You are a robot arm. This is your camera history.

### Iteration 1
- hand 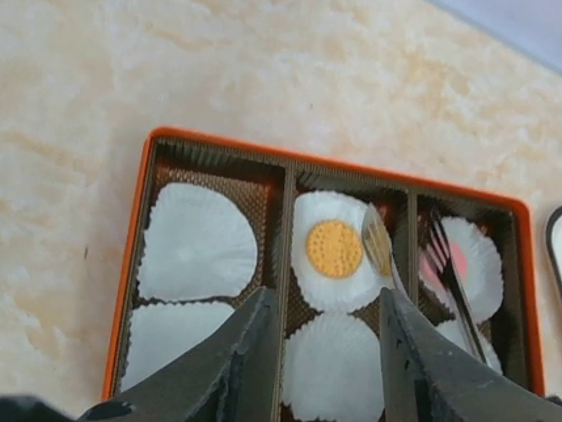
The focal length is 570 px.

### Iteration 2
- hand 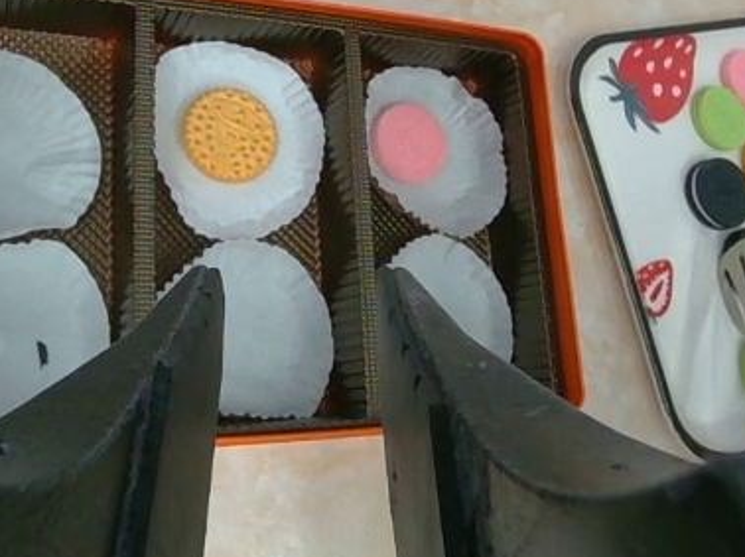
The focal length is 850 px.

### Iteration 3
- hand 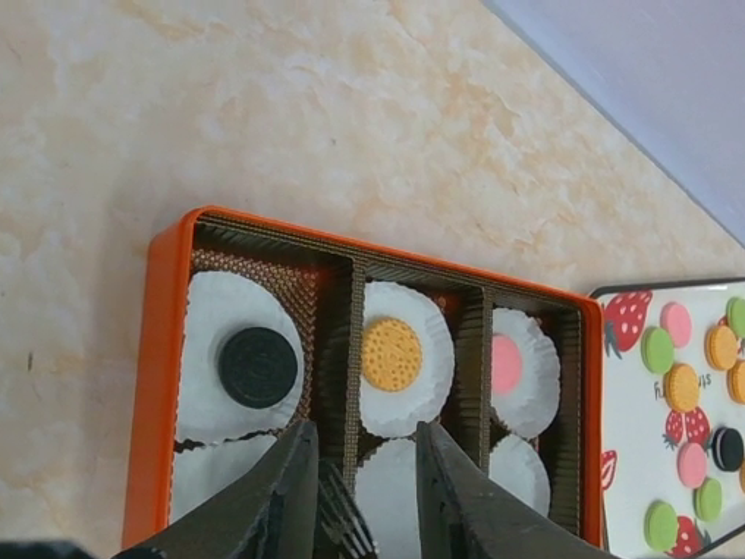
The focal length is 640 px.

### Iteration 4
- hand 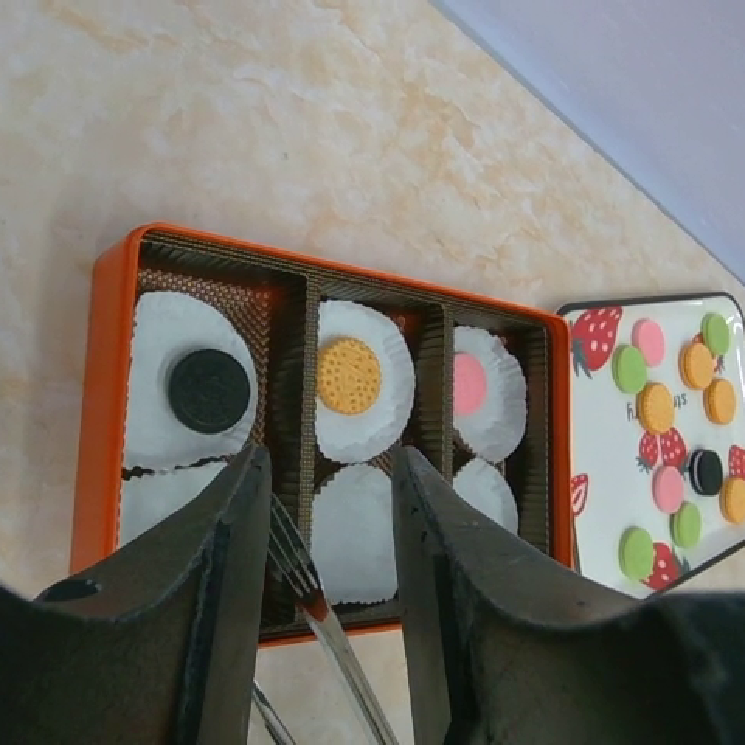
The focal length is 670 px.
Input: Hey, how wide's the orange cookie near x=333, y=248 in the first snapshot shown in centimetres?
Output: 4.7
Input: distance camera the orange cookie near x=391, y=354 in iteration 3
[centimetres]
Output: 41.3
